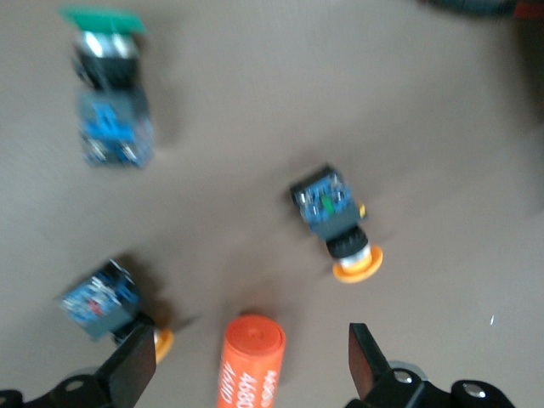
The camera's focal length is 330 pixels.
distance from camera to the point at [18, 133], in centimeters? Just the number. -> 20.6
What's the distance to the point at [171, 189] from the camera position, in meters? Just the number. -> 0.229
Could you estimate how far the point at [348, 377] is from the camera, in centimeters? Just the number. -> 30.5
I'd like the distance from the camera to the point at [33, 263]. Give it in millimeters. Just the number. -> 234
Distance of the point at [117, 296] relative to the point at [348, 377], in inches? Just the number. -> 8.5
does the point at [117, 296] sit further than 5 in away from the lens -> Yes.
